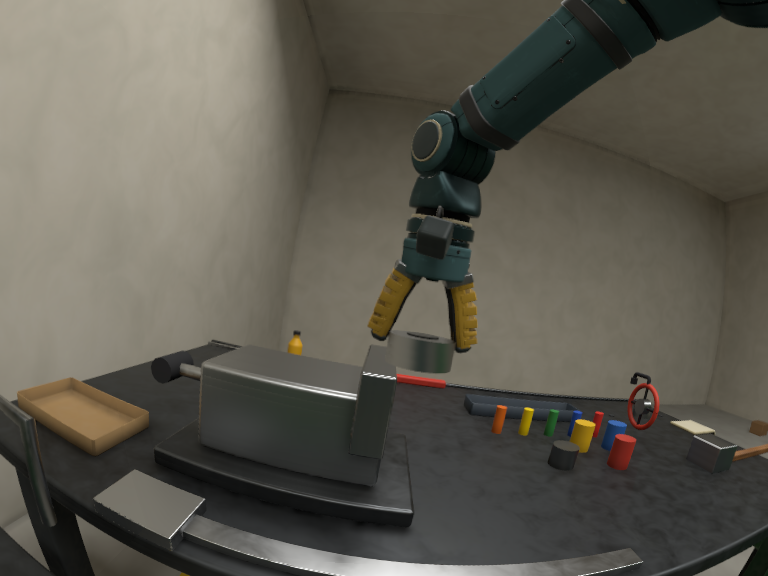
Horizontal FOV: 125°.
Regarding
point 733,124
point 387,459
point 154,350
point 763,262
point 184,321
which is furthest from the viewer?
point 763,262

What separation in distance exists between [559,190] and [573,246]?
872mm

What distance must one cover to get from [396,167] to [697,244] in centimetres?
573.2

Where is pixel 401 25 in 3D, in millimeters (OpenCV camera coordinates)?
(194, -2904, 3134)

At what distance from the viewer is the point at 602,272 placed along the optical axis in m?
4.702

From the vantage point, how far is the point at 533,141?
4.733 meters

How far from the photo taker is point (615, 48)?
175 mm

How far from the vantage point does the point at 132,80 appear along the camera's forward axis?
3.918ft

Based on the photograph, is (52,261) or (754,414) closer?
(52,261)

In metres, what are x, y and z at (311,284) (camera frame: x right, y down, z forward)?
(-0.996, -0.048, 4.759)

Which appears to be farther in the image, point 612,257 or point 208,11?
point 612,257

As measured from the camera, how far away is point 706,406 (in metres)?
4.466

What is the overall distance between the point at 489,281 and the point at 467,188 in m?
4.611

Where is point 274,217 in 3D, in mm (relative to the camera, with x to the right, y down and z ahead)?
(-1227, -790, 3758)

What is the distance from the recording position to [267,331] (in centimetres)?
415.7

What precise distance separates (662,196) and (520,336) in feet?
12.338

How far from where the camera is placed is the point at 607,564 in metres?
0.365

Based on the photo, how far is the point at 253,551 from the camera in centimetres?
36.6

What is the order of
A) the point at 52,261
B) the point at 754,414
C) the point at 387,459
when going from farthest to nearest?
the point at 754,414 → the point at 52,261 → the point at 387,459

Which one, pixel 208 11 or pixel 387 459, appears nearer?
pixel 387 459

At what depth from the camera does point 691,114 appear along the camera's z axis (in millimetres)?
2947

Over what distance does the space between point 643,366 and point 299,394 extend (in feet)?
20.309

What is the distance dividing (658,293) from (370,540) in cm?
629.3
